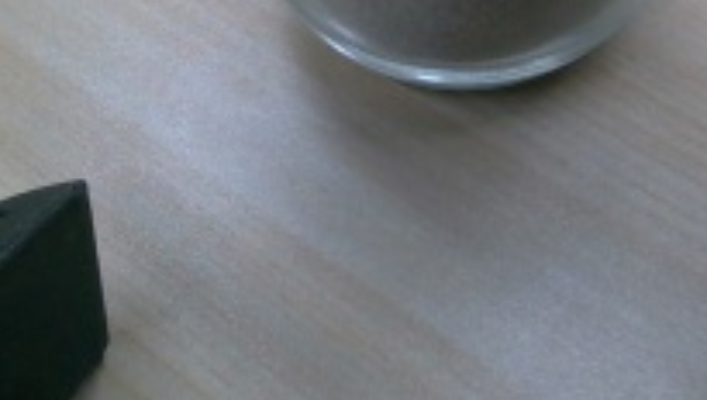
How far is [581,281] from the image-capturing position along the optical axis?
0.072 meters

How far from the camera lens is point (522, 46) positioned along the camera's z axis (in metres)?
0.069

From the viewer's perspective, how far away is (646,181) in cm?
7.5

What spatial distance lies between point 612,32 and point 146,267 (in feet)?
0.172

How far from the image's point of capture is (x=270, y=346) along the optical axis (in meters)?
0.071

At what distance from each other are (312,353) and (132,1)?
0.154 feet

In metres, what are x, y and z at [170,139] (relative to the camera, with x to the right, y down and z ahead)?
(-0.019, -0.006, 0.080)

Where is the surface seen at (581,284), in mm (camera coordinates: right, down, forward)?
(22, 8, 71)

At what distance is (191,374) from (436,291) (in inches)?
0.94

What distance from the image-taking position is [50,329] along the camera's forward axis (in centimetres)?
5.9

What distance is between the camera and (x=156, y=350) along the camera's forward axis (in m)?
0.071

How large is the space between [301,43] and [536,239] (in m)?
0.034

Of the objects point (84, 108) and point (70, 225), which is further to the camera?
point (84, 108)

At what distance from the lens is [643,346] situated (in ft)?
0.225

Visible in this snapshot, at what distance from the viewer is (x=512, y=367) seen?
0.069m

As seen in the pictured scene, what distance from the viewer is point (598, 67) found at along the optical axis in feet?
0.267

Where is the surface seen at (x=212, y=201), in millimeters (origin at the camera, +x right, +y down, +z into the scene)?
(-14, 0, 77)

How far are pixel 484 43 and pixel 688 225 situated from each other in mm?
28
